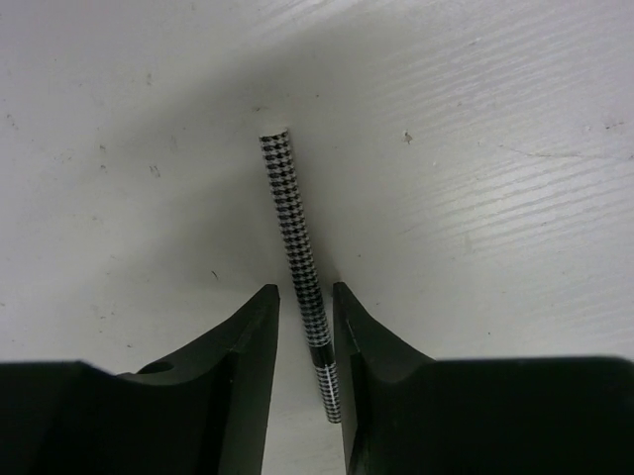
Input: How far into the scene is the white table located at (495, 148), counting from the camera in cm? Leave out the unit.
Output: 12.4
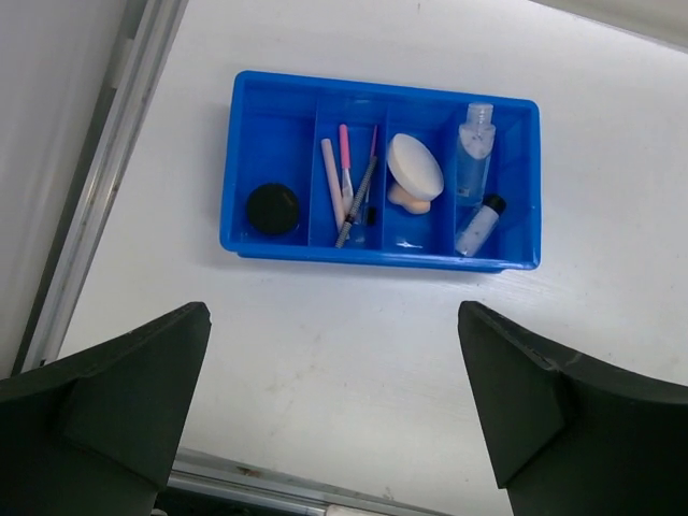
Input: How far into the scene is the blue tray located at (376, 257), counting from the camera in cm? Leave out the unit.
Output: 44.5
